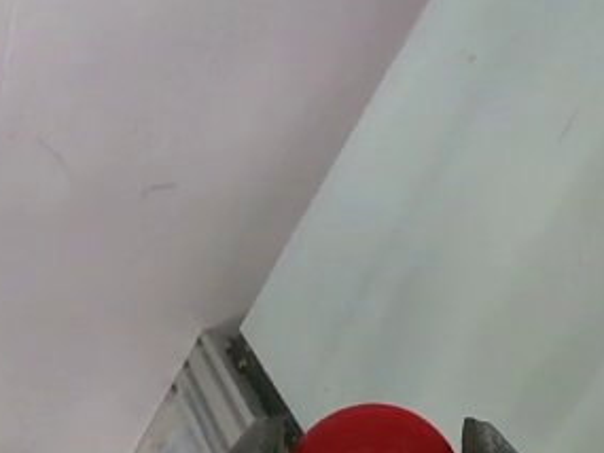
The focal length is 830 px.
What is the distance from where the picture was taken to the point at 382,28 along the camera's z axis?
0.826m

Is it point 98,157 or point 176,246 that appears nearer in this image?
point 98,157

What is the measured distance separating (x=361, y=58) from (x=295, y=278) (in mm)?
225

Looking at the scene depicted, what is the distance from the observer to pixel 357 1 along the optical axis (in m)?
0.804

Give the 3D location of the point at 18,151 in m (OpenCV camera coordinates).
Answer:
(-0.241, -0.062, 0.749)

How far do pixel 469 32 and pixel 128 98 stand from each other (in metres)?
0.301

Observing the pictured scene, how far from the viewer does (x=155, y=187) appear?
2.645 ft

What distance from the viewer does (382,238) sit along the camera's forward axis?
691mm

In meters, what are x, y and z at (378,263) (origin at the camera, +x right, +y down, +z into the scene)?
(0.063, 0.031, 0.683)

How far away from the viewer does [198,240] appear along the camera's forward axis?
842 millimetres

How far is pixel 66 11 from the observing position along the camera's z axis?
0.721 meters

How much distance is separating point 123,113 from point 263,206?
0.543ft

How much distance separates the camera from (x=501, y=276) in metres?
0.563

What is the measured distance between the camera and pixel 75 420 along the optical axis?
87.3 cm

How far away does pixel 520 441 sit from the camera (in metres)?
0.494

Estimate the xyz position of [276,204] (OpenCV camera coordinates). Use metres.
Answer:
(-0.024, -0.021, 0.858)

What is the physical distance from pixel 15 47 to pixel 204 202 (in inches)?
8.39

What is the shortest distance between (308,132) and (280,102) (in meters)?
0.042

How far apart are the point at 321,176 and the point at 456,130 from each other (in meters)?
0.226
